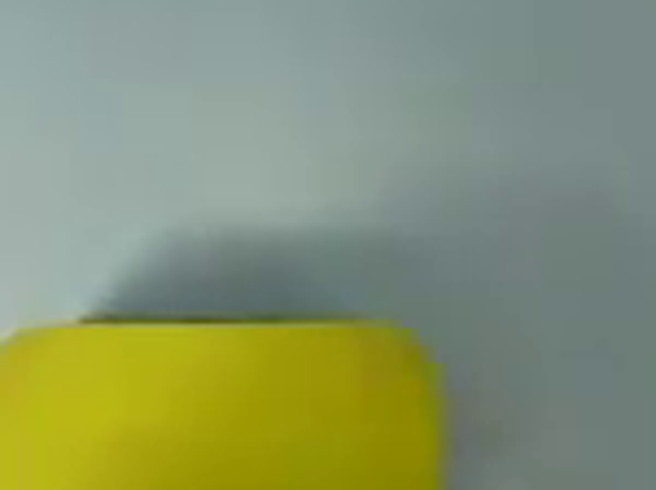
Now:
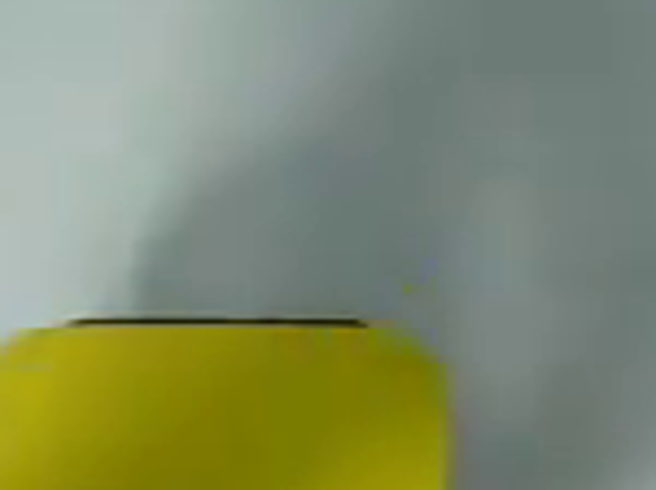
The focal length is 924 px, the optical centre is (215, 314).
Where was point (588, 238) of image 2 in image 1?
out of view
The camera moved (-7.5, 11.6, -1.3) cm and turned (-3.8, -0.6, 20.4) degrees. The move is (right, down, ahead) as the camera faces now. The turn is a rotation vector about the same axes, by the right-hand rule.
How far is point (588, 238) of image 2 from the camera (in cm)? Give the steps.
In image 1: out of view, so can't triangulate
Estimated depth ≈ 14.4 cm
